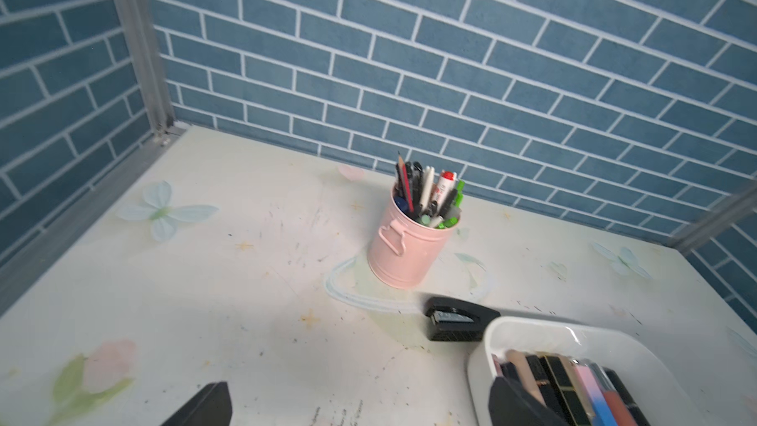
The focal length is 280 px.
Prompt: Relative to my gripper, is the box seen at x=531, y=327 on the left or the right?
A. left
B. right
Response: B

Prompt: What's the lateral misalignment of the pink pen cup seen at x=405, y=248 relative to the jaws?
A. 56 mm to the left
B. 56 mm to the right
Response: B

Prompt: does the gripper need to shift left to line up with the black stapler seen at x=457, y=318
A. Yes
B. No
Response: B

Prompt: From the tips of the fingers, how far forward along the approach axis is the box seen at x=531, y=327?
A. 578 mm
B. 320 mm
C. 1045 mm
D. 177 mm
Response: D

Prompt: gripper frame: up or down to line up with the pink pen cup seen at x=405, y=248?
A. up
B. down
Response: B

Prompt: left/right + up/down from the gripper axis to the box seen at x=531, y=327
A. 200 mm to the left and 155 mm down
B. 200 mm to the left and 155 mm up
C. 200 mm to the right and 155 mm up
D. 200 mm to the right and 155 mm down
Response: D

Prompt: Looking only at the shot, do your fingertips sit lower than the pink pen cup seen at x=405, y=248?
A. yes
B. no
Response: A

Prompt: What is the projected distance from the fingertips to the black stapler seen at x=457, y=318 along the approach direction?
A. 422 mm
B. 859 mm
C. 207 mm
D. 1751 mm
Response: C

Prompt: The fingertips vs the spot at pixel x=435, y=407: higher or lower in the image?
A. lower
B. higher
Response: B

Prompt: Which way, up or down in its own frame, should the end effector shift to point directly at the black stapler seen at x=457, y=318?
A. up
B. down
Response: B

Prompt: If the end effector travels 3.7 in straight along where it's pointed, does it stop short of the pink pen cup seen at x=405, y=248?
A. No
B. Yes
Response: B

